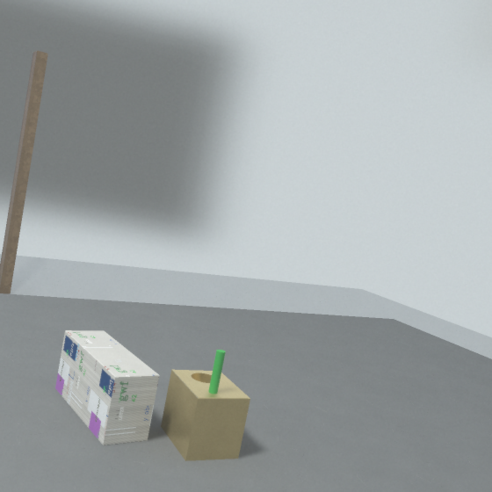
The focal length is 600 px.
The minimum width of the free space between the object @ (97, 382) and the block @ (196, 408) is 2.6 cm.
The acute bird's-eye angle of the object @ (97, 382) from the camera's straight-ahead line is 37°.
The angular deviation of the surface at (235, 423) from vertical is 0°.
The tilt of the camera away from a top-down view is 84°.
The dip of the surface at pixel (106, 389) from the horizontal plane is 90°.
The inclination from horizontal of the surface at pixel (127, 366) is 0°.
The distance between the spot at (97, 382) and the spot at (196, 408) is 10.7 cm.
